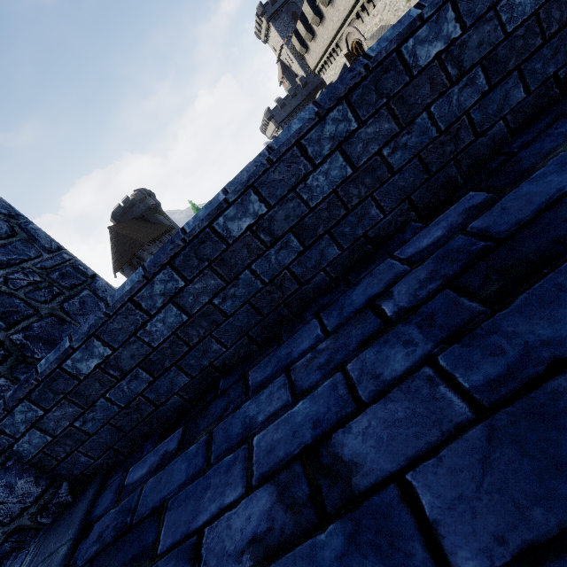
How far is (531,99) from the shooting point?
1.81 m

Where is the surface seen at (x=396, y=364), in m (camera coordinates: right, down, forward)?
(0.48, 0.35, 1.21)

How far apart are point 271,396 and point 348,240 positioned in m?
1.14

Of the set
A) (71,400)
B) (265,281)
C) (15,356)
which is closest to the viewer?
(265,281)

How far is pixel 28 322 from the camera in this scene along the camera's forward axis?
3355 millimetres

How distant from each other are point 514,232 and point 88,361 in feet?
8.93

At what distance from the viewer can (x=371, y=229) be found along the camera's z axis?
198 centimetres

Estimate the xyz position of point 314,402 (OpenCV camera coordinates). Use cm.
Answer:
(15, 58, 138)

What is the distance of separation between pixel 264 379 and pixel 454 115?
2065 millimetres

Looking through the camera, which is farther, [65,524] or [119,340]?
[65,524]

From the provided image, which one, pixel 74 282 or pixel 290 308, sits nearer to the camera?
pixel 290 308

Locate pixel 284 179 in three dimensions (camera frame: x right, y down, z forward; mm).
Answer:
(8, -657, 1790)

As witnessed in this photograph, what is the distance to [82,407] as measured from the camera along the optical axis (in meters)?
2.18

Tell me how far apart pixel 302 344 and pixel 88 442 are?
1.99m

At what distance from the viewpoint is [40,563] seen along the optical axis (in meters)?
2.01

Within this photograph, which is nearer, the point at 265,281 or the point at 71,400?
the point at 265,281

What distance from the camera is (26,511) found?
7.64 feet

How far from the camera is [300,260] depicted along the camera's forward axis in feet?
6.53

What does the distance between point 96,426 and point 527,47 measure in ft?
12.9

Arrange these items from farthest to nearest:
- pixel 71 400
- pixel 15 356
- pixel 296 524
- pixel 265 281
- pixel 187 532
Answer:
pixel 15 356 → pixel 71 400 → pixel 265 281 → pixel 187 532 → pixel 296 524

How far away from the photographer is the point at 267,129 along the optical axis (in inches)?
2803

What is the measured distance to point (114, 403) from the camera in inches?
86.8

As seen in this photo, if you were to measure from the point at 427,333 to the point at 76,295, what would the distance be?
4.78 metres
